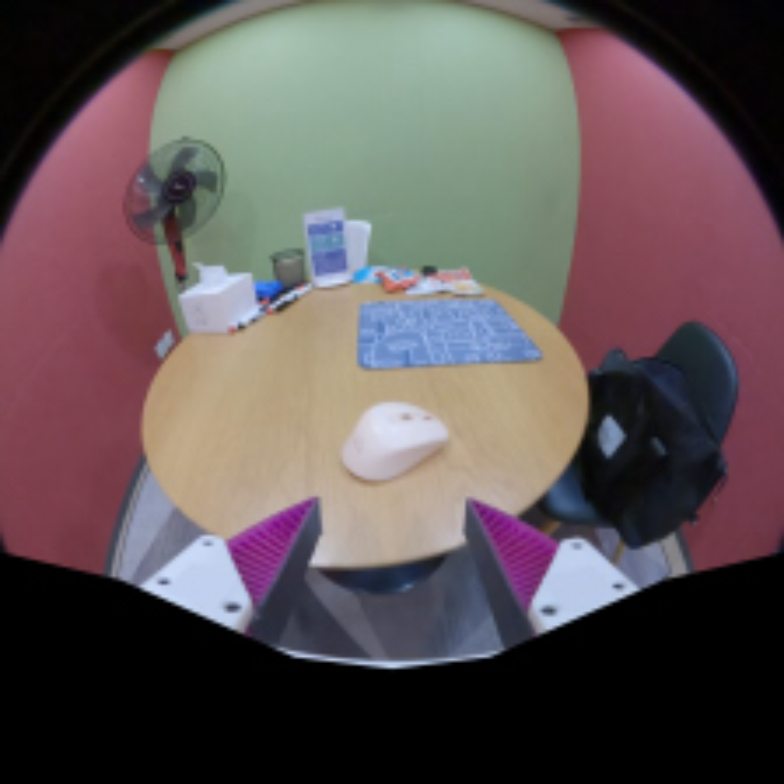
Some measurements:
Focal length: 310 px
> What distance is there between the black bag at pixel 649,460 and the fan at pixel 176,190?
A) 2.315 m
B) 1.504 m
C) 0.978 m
B) 1.504 m
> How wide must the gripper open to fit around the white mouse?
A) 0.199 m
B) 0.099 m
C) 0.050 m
B) 0.099 m
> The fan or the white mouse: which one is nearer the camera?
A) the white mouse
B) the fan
A) the white mouse
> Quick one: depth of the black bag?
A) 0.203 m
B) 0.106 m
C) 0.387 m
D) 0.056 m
C) 0.387 m
